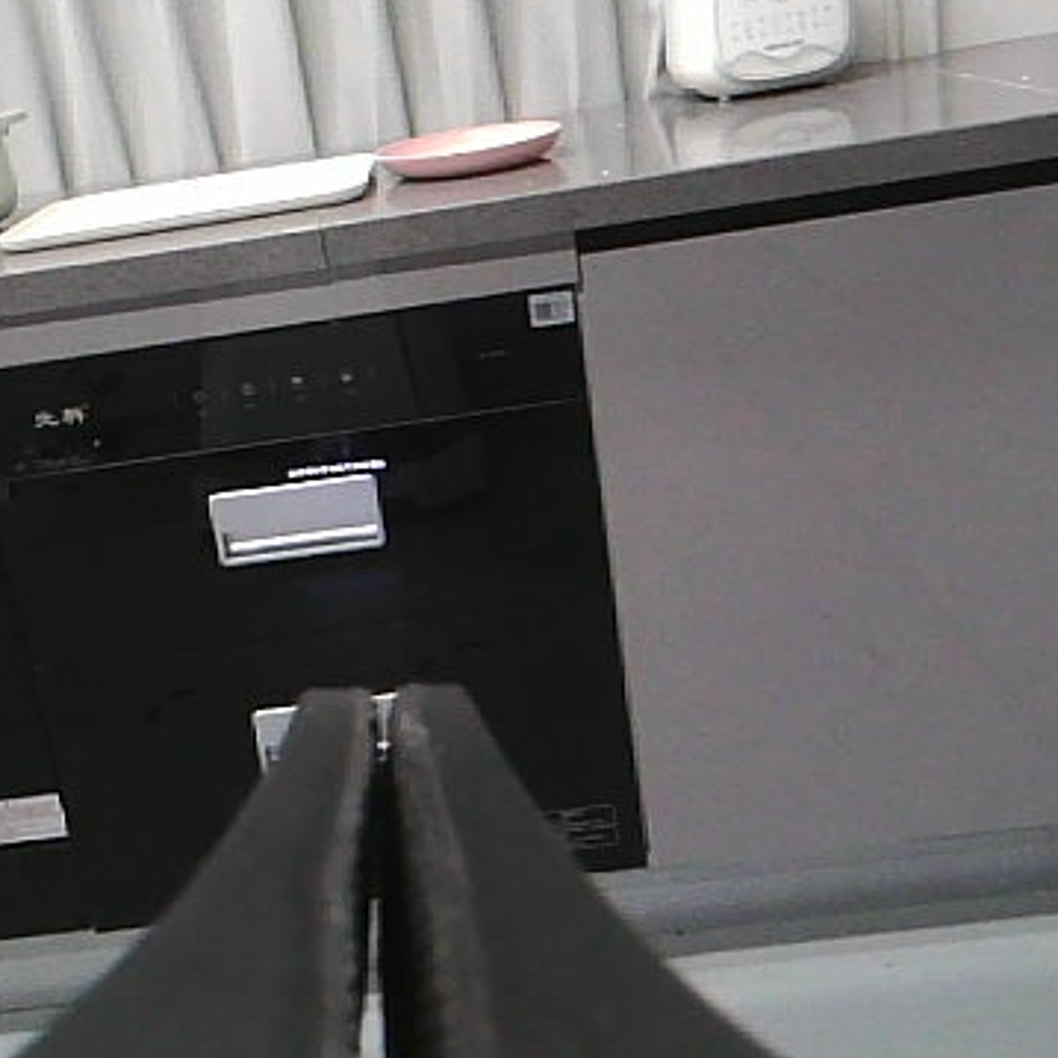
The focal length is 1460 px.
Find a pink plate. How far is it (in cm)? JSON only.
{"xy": [487, 145], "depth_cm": 145.2}
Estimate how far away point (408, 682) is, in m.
1.483
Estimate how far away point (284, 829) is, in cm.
9.2
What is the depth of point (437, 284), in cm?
134.9
